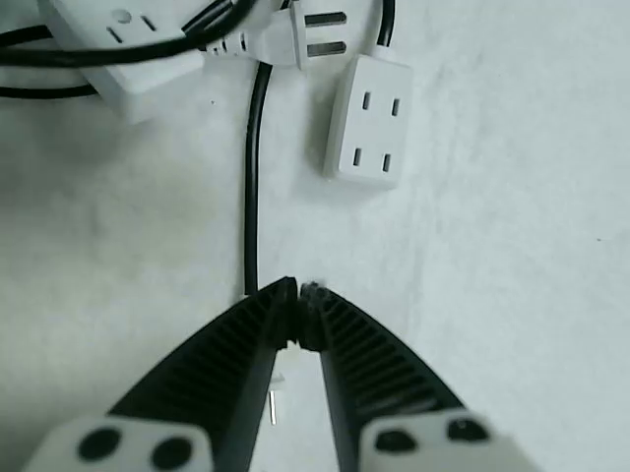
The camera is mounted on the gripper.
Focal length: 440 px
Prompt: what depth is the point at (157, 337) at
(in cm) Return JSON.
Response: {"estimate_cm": 17.8}

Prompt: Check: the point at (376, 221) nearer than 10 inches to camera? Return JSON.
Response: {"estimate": true}

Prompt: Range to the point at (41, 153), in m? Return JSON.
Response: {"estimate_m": 0.169}

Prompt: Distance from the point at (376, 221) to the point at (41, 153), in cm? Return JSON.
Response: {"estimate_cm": 13.4}

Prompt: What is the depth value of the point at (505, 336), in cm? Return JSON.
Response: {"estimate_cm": 20.4}

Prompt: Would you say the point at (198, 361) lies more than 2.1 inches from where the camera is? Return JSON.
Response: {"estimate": true}

